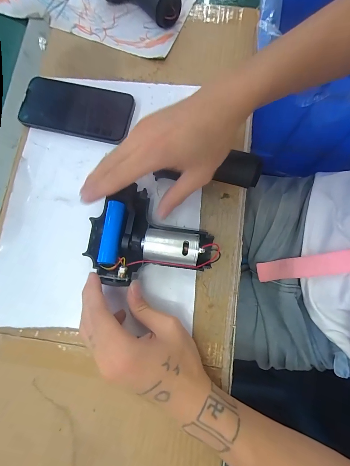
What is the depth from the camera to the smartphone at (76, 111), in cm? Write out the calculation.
Edges: (23, 99), (131, 121)
True span across the line of sight ≈ 14.5 cm
Span in pixels = √((131 − 23)² + (121 − 99)²) = 110 px
Focal length ≈ 240 px
Depth = focal length × true span / span in pixels = 240 × 14.5 / 110 = 31.6 cm
